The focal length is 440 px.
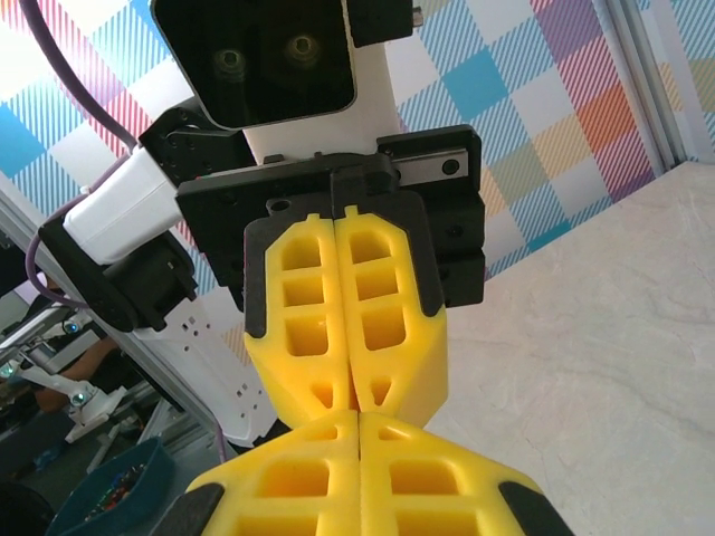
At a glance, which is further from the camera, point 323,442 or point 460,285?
point 460,285

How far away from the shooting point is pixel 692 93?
676 mm

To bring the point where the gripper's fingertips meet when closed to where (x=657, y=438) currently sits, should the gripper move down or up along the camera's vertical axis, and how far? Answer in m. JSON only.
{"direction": "down", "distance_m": 0.124}

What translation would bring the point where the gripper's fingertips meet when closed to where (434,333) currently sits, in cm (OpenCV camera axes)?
(1.8, -2.0, 1.1)

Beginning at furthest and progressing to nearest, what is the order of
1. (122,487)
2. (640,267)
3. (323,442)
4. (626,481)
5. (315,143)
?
(122,487)
(640,267)
(626,481)
(315,143)
(323,442)

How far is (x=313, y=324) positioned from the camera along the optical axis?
10.9 cm

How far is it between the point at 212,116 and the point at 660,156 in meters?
0.907

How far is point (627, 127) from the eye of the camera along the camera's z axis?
77.5cm

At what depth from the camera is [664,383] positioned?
0.448 metres

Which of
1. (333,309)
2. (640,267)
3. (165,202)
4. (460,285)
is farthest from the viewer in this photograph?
(640,267)

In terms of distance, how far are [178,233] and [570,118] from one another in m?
0.712

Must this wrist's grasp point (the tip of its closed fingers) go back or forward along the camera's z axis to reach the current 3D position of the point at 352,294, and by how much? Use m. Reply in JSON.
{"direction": "forward", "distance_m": 0.018}

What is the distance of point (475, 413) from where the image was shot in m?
0.560

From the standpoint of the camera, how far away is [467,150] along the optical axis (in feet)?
0.481

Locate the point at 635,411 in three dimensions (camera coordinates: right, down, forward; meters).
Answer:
(0.288, 0.145, 0.442)

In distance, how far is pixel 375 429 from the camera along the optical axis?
8.1 centimetres

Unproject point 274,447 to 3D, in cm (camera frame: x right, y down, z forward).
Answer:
(-1.3, 3.0, 7.5)

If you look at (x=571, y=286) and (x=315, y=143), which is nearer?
(x=315, y=143)

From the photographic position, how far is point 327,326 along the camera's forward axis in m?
0.107

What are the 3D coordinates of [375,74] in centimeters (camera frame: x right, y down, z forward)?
(0.7, -5.8, 12.9)

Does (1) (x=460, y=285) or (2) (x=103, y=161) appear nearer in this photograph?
(1) (x=460, y=285)

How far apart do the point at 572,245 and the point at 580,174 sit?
0.159 meters

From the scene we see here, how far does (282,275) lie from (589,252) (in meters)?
0.694

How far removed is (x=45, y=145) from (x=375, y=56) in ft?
2.617

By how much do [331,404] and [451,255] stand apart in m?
0.084

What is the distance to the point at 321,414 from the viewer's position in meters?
0.097

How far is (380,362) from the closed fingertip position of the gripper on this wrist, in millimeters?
17
